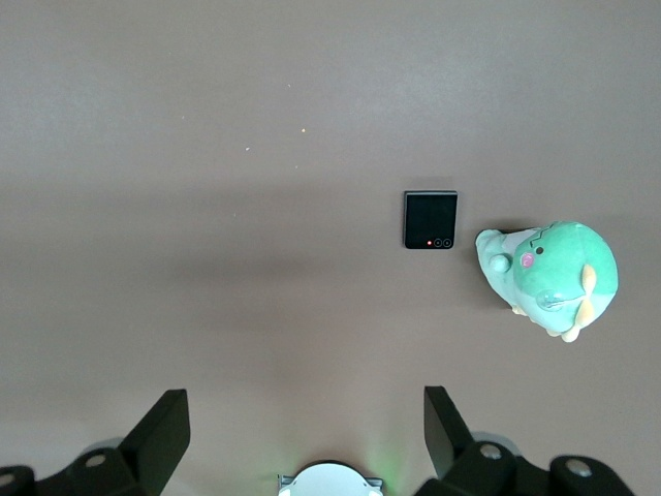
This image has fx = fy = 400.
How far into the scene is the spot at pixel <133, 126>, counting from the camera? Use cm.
~55.9 centimeters.
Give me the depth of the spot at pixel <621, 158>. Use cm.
~54.1 centimeters.
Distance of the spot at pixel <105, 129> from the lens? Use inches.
~22.1 inches.
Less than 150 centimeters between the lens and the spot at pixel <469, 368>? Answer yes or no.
Yes.
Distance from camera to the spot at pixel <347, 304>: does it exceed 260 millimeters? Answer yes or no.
Yes.
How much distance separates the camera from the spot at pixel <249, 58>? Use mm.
~528 millimeters.
